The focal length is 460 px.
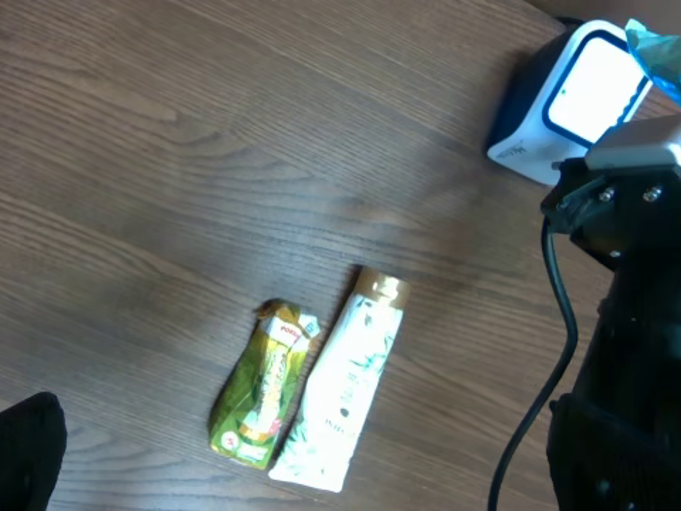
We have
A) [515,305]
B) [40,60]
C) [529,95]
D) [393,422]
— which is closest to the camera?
[40,60]

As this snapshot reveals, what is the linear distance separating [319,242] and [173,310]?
0.477ft

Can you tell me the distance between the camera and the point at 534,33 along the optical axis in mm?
484

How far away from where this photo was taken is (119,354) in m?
0.384

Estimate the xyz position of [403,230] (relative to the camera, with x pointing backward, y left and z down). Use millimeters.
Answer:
(-452, -59, -24)

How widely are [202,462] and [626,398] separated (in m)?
0.334

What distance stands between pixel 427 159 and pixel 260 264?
192 millimetres

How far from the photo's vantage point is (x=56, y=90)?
0.365 m

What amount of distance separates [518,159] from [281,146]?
0.226 metres

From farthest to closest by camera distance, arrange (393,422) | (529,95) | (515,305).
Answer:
1. (515,305)
2. (393,422)
3. (529,95)

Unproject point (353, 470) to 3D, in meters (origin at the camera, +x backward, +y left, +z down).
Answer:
(-0.445, -0.012, 0.207)

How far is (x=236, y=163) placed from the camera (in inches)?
16.03

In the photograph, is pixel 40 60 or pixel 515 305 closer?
pixel 40 60

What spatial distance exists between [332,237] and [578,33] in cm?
26.7

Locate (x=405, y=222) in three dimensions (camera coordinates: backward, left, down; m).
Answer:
(-0.452, -0.061, -0.032)

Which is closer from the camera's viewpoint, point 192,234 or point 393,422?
point 192,234

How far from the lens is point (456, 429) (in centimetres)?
47.4

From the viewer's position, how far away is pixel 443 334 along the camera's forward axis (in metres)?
0.467

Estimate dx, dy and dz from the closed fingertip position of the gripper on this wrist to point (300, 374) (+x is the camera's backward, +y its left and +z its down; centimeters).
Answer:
(-33.3, 2.9, 7.6)

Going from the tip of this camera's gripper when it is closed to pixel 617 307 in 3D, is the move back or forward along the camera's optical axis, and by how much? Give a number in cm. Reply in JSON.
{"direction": "forward", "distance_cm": 17.7}

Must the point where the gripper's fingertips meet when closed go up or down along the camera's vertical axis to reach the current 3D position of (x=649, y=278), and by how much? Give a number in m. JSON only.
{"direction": "up", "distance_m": 0.021}

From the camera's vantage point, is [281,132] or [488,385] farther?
[488,385]

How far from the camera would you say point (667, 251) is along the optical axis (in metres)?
0.260

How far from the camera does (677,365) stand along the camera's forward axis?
247 mm

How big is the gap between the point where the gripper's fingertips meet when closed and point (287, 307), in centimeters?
30.5

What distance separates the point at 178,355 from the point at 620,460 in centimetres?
38.1

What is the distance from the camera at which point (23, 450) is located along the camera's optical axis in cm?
7.4
